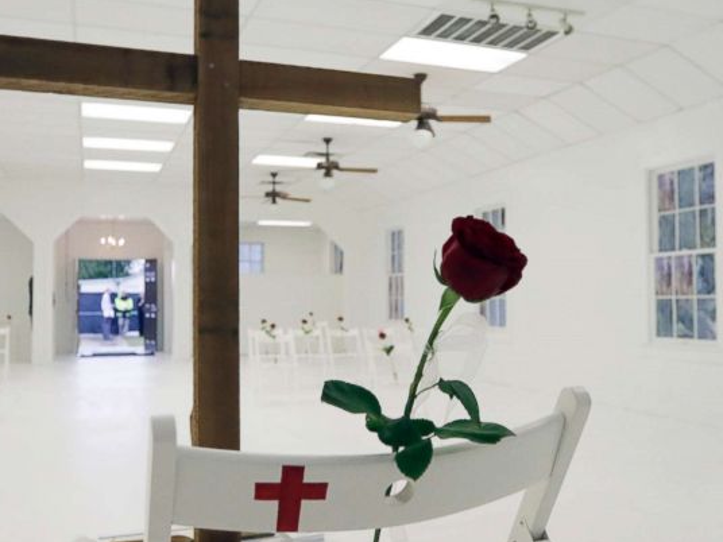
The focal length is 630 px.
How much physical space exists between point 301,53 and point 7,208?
22.1 ft

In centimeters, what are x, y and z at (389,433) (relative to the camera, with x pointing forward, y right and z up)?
(76, 3, -20)

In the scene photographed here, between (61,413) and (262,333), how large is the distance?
8.89 feet

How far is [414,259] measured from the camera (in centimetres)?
1030

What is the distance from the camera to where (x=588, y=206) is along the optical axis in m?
6.99

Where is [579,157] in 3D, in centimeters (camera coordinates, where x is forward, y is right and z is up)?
(711, 222, 117)

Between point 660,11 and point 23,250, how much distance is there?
35.9 feet

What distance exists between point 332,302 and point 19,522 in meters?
11.2

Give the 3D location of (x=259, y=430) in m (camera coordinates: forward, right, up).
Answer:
(4.86, -0.82, -1.28)

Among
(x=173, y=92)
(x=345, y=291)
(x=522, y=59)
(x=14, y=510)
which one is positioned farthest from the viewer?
(x=345, y=291)

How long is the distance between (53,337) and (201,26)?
9.90m

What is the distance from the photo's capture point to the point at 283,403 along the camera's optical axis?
20.4 ft

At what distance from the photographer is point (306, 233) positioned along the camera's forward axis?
13891mm

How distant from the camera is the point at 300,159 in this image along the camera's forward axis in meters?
8.74

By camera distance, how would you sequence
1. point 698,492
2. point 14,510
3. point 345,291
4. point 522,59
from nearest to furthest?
point 14,510, point 698,492, point 522,59, point 345,291

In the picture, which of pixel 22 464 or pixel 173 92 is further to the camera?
pixel 22 464

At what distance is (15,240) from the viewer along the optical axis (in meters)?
11.3

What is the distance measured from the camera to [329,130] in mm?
7455

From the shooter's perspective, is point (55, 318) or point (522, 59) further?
point (55, 318)

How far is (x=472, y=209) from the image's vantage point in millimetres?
8828

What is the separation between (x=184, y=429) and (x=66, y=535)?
2.26 metres

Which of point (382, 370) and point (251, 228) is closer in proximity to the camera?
point (382, 370)

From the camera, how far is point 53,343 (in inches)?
394
